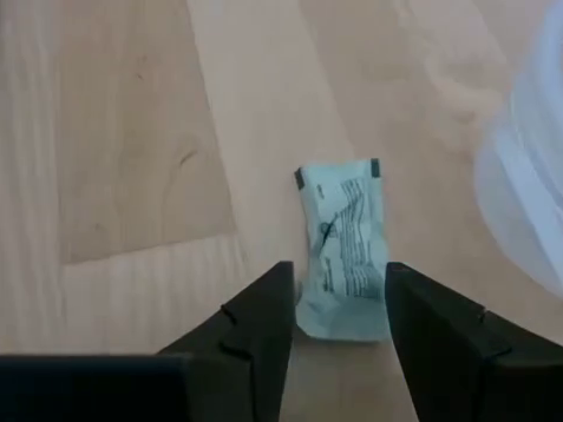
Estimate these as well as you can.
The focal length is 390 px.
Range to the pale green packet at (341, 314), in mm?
approx. 107 mm

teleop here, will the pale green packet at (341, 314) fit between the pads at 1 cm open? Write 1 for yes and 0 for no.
0

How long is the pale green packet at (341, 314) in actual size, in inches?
approx. 2.1 in

